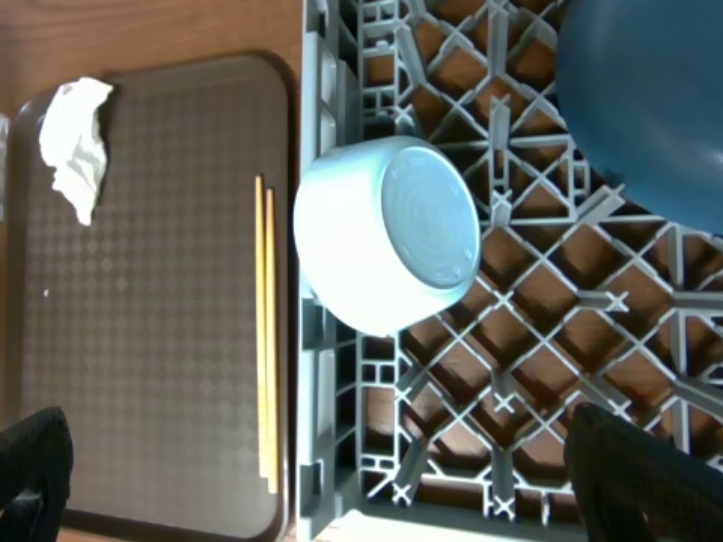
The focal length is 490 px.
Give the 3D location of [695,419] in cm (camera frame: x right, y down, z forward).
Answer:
(20.3, 9.1, 31.2)

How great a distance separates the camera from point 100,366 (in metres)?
0.428

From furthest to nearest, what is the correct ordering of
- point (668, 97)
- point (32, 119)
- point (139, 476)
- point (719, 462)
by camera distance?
point (32, 119), point (139, 476), point (719, 462), point (668, 97)

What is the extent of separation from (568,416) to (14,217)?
0.522 meters

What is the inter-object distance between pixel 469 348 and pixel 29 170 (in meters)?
0.448

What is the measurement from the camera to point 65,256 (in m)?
0.444

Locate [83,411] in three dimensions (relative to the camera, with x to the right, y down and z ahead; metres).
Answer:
(-0.256, 0.130, 0.430)

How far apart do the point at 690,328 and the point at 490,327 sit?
118 millimetres

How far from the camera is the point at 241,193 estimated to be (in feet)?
1.312

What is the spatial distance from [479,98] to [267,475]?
1.072ft

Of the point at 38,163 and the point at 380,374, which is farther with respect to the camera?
the point at 38,163

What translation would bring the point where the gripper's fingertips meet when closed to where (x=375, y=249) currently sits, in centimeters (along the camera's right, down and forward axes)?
(1.4, -4.5, 15.6)

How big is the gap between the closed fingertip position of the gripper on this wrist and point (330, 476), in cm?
22.9

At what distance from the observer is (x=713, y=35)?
0.235 meters

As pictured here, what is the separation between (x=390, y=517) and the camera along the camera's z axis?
0.337 metres

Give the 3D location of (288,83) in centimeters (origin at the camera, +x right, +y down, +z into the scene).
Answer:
(-6.0, -15.4, 39.5)

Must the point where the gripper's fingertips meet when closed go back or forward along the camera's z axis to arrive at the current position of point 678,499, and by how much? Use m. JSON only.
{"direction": "back", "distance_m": 0.026}

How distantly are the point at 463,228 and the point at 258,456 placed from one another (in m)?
0.244

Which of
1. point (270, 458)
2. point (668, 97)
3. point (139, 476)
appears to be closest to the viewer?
point (668, 97)

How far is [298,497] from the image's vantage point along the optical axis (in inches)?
10.88

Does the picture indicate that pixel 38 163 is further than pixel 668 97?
Yes

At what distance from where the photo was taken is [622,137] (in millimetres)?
255

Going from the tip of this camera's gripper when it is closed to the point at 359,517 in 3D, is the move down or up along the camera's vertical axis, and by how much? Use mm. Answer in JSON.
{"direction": "down", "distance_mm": 136}

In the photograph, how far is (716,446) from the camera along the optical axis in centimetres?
30.8

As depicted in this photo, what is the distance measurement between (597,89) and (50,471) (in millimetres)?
282

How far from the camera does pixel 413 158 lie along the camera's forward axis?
270mm
